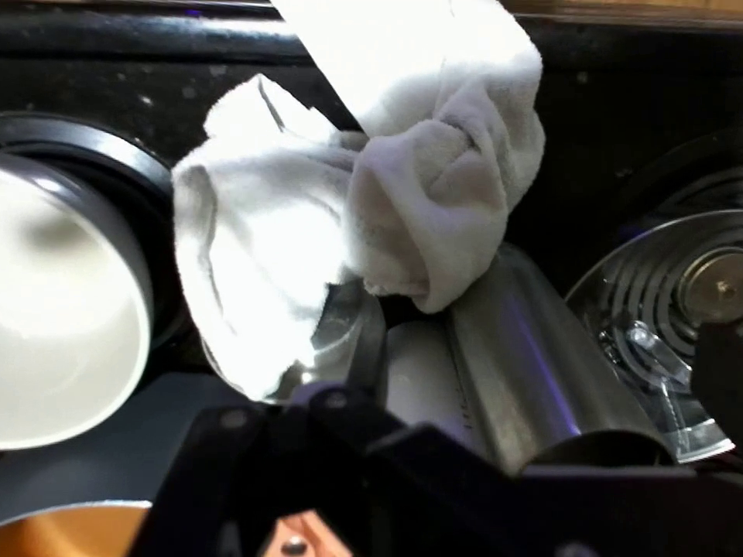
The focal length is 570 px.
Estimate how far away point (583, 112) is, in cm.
36.2
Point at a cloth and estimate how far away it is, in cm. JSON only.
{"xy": [313, 206], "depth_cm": 30.3}
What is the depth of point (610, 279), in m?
0.400
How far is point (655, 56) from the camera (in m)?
0.350
